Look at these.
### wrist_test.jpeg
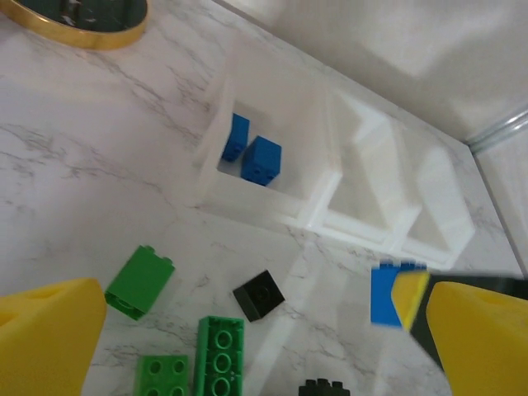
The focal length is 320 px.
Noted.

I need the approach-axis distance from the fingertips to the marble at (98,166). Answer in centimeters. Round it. 18
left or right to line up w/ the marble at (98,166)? left
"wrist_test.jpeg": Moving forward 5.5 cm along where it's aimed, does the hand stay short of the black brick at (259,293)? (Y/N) Y
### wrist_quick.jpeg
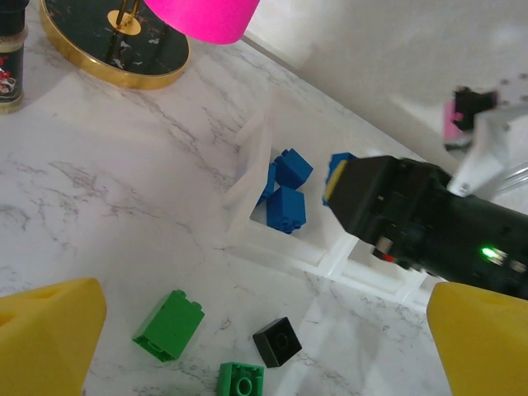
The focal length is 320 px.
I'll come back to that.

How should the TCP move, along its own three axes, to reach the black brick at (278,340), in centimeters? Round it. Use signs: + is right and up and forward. [+1, -18, +12]
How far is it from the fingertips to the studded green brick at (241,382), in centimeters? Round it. 20
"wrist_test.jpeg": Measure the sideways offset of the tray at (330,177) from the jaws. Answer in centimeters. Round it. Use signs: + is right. +6
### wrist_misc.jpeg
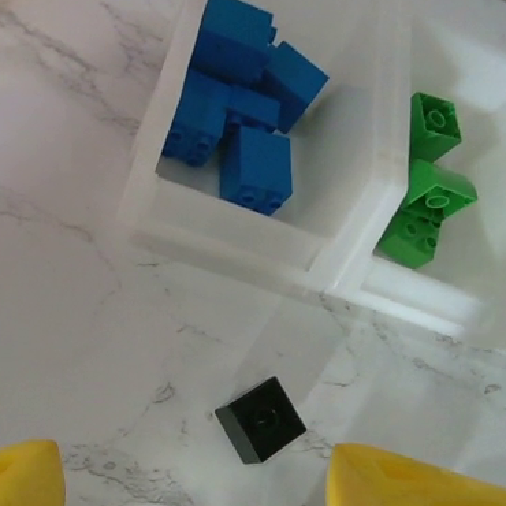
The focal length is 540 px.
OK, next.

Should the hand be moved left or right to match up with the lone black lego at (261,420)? right
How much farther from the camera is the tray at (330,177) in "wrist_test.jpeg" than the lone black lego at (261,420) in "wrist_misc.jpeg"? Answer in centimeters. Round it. 5
